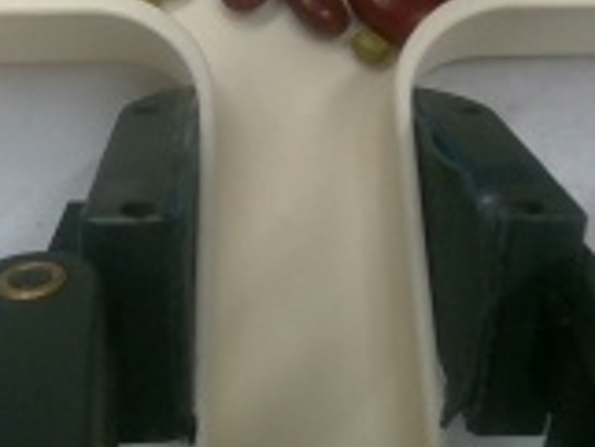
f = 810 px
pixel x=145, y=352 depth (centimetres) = 7.3
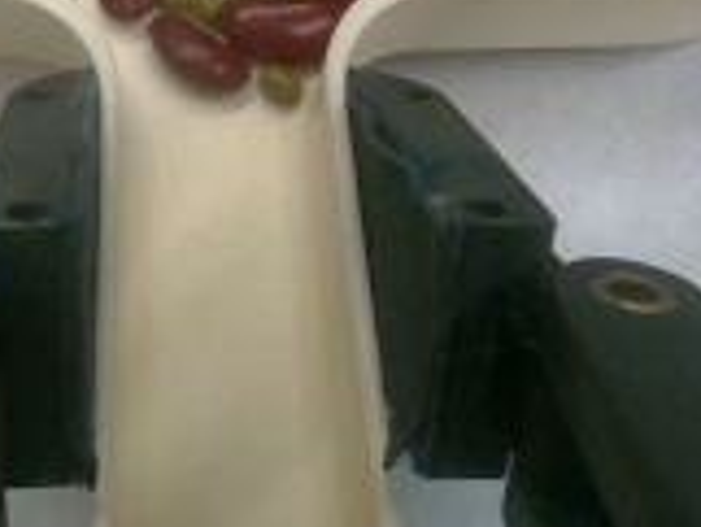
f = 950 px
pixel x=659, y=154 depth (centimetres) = 13.0
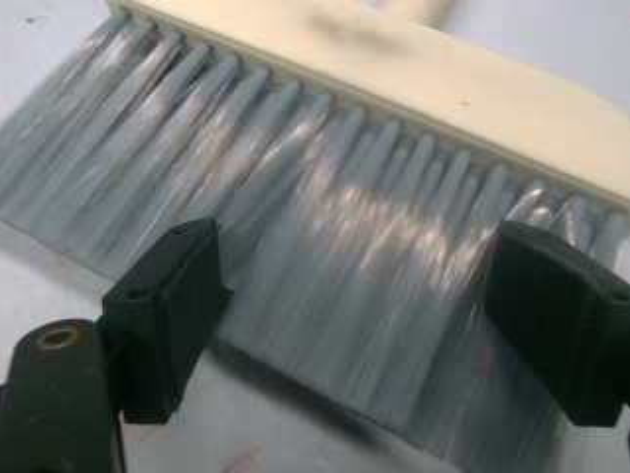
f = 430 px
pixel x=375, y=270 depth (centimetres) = 8.5
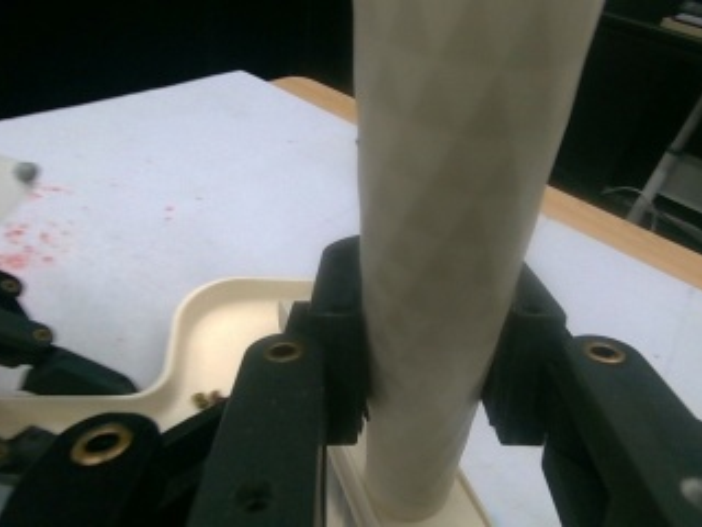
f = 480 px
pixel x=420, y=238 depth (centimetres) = 6.1
